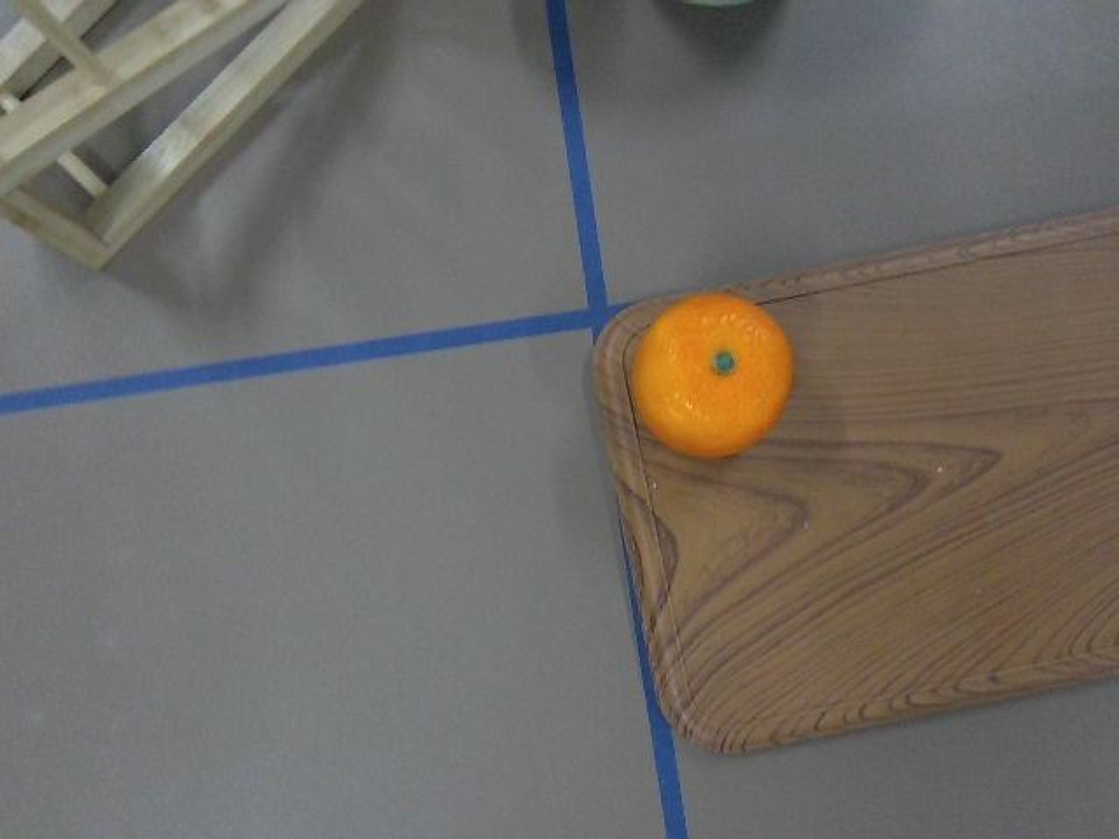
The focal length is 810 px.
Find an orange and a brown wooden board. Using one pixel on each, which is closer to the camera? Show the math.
Orange: pixel (712, 366), depth ≈ 34.5 cm
Brown wooden board: pixel (903, 558), depth ≈ 38.6 cm
Depths: 34.5 < 38.6
Closer: orange
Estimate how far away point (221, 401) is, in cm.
41.8
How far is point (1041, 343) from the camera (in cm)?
39.6
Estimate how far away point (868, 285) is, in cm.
40.2
